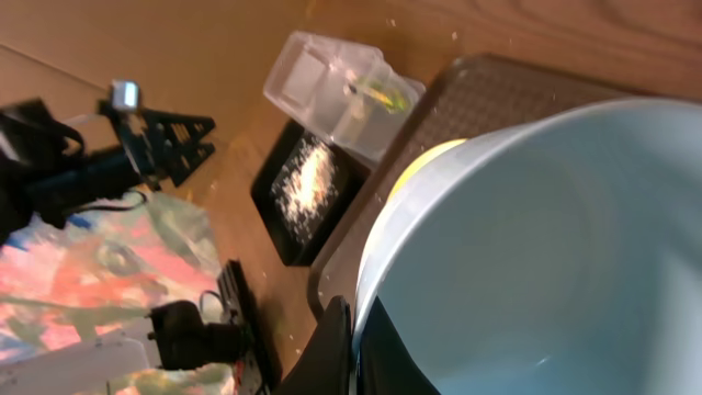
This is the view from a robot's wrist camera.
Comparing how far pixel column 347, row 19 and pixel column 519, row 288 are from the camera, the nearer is pixel column 519, row 288.
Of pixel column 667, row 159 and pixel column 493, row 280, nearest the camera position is pixel column 667, row 159.
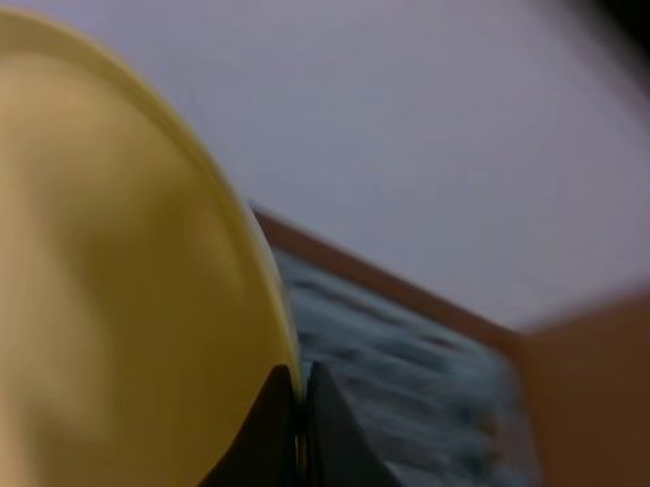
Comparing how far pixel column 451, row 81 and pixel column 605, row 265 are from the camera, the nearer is pixel column 451, row 81.
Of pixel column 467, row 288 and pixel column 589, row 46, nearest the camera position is pixel column 589, row 46.
